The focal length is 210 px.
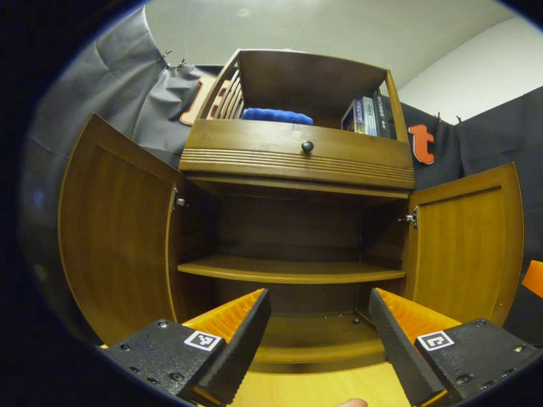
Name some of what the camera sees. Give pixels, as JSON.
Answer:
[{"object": "shelf", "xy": [290, 271]}]

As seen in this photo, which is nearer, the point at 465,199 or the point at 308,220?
the point at 465,199

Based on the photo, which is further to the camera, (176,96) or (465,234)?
(176,96)

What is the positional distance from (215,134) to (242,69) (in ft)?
1.434

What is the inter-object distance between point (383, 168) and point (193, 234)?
19.49 inches

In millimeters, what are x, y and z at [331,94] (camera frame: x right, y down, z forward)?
(214, -503, 690)

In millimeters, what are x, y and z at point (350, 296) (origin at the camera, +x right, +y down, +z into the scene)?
(284, 416, 670)

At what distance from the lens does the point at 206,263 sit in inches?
18.41

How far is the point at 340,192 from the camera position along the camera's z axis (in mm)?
400

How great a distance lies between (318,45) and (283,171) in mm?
2152

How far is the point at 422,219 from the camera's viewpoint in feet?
1.118

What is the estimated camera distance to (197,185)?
0.501m

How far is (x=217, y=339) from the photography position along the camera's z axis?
72 millimetres

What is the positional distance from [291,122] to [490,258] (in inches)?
20.18

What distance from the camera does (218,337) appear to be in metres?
0.076

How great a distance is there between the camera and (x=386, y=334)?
82mm

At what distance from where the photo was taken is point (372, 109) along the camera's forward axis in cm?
55.3

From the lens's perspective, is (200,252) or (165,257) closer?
(165,257)
